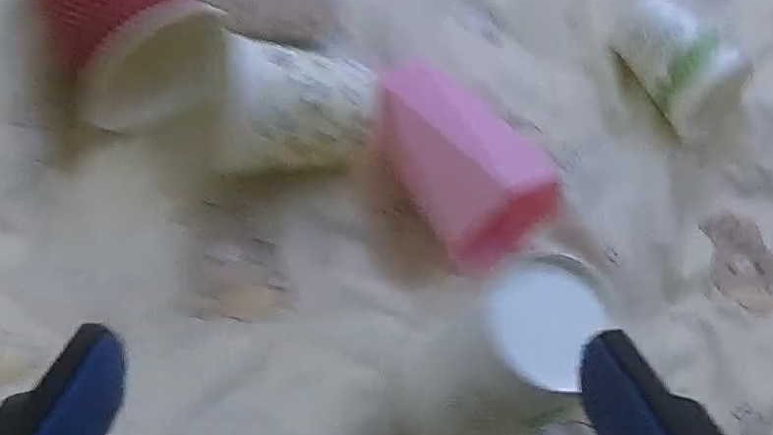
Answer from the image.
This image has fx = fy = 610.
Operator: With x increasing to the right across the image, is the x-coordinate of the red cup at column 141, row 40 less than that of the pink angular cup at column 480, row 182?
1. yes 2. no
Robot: 1
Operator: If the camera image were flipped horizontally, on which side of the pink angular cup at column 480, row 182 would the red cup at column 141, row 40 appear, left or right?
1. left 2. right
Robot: 2
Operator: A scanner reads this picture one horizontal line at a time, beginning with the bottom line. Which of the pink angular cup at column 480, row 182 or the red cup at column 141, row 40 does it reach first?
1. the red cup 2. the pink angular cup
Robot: 2
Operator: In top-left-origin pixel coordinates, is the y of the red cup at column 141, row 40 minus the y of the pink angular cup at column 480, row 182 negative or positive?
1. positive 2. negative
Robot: 2
